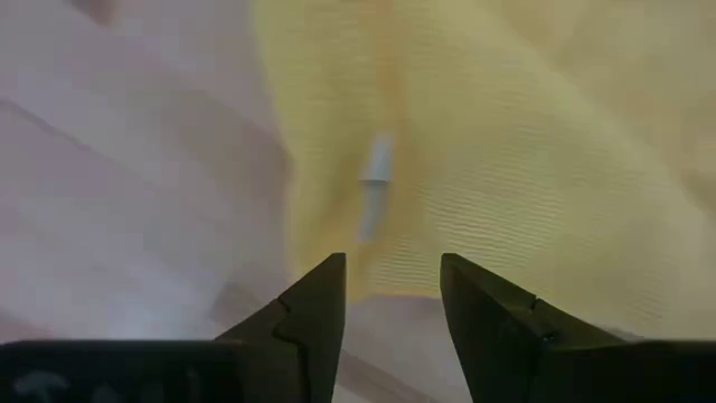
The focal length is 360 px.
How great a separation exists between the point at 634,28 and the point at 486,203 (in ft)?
0.255

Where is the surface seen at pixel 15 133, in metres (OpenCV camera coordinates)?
(-0.132, -0.026, 0.137)

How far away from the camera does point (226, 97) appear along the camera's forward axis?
0.435 feet

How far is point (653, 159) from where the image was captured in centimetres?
13.9

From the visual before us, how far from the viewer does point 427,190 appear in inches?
5.61

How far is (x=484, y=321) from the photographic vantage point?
0.249ft

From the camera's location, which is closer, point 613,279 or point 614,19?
point 614,19

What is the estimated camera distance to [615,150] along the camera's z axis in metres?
0.138

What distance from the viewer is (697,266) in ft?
0.508

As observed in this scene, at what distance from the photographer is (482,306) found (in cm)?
7.6

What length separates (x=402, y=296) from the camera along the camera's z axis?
160 millimetres

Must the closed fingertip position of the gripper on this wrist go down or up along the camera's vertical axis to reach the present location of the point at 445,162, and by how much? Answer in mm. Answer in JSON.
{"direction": "up", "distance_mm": 34}

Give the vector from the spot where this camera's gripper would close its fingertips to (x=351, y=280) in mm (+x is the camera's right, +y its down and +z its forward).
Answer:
(-14, 14, 45)

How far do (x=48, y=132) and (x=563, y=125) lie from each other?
7.68 inches

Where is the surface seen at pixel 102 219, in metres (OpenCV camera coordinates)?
(-0.107, 0.007, 0.149)

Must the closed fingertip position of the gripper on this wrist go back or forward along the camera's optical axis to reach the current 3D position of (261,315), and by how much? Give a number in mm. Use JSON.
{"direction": "back", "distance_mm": 43}

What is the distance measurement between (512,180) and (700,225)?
84 millimetres

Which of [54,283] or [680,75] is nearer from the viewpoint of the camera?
[680,75]

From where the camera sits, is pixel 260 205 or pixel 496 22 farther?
pixel 260 205

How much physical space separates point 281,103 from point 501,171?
8.7cm

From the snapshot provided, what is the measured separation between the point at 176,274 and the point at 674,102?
20.9 cm

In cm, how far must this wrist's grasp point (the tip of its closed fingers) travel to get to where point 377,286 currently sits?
4.9

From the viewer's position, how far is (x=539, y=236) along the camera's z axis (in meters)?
0.147

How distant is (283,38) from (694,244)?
0.185 meters

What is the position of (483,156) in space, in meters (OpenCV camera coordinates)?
(0.047, -0.018, 0.137)
